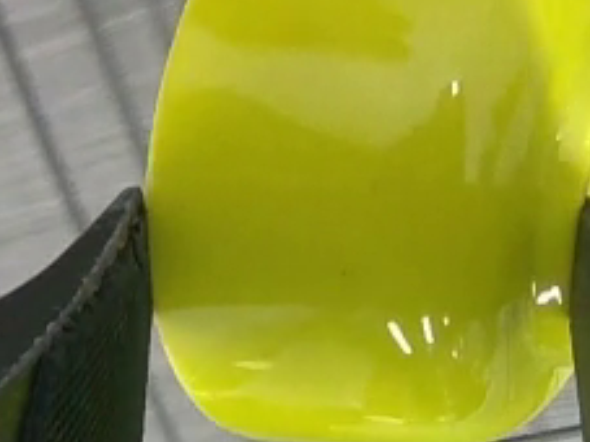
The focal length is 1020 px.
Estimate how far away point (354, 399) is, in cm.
13.5
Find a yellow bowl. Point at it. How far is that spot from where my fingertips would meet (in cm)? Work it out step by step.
Where the fingertips would meet: at (382, 219), depth ~ 14.9 cm
Yellow bowl: at (422, 61), depth ~ 13.0 cm
Ahead = object depth - fingertip depth = 13.0 - 14.9 = -1.9 cm
Right of the fingertips ~ 0.6 cm
Down from the fingertips ~ -2.2 cm
Distance = sqrt(ahead**2 + right**2 + down**2) = sqrt((-1.9)**2 + 0.6**2 + (-2.2)**2) = 3.0 cm
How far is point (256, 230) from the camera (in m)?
0.131
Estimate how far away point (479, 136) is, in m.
0.131
